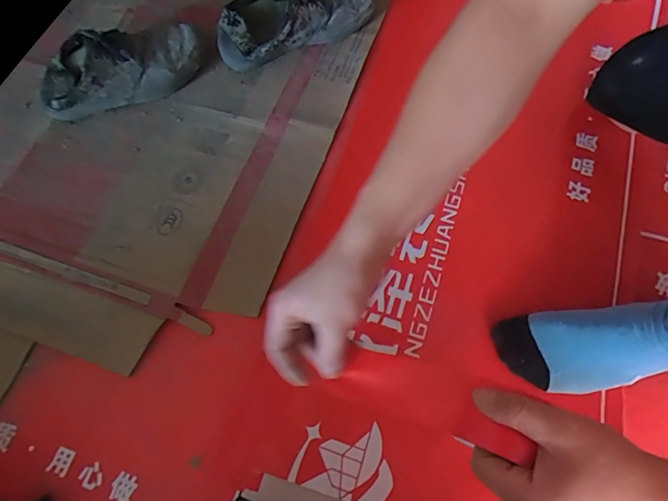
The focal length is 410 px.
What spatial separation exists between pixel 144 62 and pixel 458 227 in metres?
0.521

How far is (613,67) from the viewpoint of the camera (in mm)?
537

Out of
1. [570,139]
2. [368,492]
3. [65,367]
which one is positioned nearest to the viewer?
[368,492]

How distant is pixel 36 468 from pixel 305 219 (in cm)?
42.8

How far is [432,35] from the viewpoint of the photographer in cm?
70.0

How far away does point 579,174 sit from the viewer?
56.6 cm

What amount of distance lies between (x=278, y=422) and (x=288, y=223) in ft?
0.832

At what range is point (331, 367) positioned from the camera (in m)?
0.354

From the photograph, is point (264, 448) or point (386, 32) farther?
point (386, 32)

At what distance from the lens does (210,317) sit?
525 mm

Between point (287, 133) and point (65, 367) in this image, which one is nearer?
point (65, 367)

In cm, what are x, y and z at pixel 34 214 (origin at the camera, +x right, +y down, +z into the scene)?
(-41.3, -5.0, 56.5)

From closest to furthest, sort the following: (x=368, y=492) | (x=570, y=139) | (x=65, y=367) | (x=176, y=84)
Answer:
(x=368, y=492), (x=65, y=367), (x=570, y=139), (x=176, y=84)

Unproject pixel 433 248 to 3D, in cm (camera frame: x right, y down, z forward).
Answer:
(13.0, -0.3, 53.7)

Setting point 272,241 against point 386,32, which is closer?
point 272,241

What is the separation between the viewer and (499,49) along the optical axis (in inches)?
12.18

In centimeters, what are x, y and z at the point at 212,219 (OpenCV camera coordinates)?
(-17.0, -4.3, 57.7)

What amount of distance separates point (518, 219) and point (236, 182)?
0.393 meters

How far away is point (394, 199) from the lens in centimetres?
33.4

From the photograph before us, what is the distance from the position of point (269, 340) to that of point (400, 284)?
217mm

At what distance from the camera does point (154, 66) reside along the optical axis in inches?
24.46

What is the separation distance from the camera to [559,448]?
263mm

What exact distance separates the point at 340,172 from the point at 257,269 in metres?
0.182
